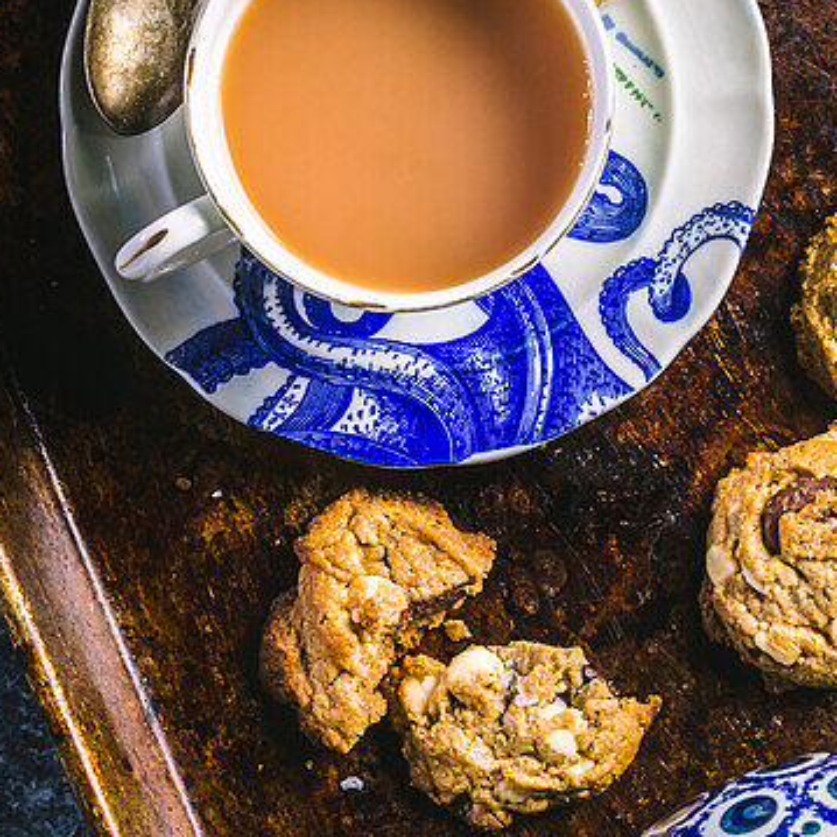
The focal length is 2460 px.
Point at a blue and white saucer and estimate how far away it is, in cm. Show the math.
Position in the image: (511, 327)
Opposite edges: (115, 290), (768, 162)
Apparent span = √((768 − 115)² + (290 − 162)²) = 665 px
Physical span ≈ 14.8 cm
Depth = focal length × physical span / apparent span = 2460 × 14.8 / 665 = 54.7 cm
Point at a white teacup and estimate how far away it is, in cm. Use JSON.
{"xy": [206, 94], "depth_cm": 50.4}
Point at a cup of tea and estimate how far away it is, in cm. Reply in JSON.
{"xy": [390, 103], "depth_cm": 52.5}
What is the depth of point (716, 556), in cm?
55.4
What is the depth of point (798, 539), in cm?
54.7
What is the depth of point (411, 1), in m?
0.519
